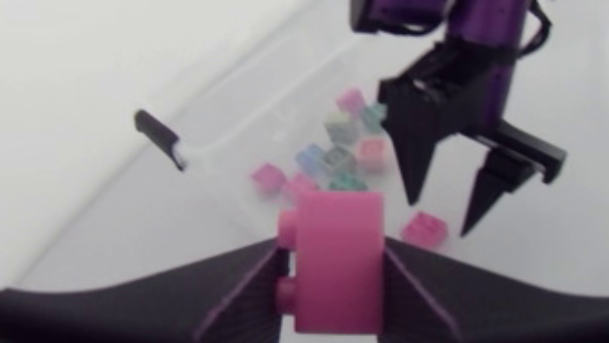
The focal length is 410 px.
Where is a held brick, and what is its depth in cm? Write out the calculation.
Pixel: (343, 262)
Opposite edges: (331, 332), (338, 192)
Size in pixels = sqrt((338 - 331)**2 + (332 - 192)**2) = 140 px
Real size ~ 3.4 cm
Depth = focal length * real size / size in pixels = 410 * 3.4 / 140 = 10.0 cm
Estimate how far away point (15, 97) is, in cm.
49.5
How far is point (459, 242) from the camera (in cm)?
35.7
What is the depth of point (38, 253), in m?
0.54
